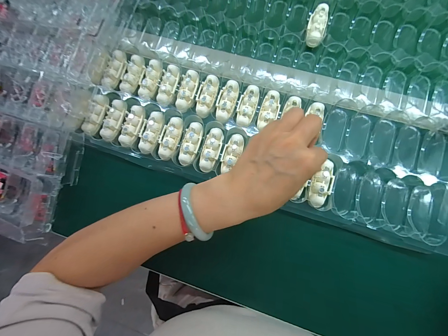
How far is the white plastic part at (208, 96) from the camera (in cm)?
29.8
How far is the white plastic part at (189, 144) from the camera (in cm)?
28.8
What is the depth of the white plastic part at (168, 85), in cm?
30.3
